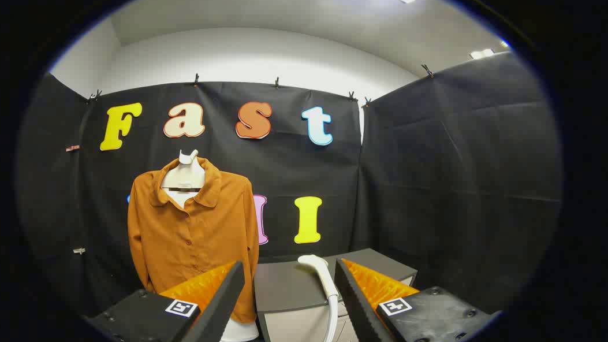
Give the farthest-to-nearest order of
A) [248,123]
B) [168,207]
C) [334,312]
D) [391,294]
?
1. [248,123]
2. [168,207]
3. [334,312]
4. [391,294]

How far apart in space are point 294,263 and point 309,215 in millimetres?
434

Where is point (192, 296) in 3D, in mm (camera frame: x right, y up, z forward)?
(-65, -84, 73)

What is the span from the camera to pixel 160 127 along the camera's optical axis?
2.519 feet

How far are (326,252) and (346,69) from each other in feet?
5.172

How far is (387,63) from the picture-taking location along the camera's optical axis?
1.567 meters

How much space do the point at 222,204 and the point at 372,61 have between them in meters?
1.902

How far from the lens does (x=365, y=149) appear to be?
120.7 cm

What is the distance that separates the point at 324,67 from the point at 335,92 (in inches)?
10.39

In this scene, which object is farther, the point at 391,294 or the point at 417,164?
the point at 417,164

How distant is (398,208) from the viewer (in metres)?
0.918

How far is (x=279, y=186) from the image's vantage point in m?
1.000

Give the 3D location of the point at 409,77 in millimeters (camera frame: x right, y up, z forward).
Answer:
(1253, 1283, 1699)

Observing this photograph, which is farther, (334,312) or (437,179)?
(437,179)

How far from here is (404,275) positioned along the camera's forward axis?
1.511ft

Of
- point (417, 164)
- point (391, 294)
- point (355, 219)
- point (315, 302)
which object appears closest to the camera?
point (391, 294)

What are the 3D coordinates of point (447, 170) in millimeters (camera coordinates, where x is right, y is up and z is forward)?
(654, 20, 676)

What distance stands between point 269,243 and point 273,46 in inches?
60.45

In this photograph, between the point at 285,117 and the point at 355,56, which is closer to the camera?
the point at 285,117

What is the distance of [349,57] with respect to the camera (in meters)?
1.360

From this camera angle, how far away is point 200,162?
535 millimetres

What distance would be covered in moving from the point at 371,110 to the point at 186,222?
1.283 m

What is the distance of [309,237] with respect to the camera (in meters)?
1.046
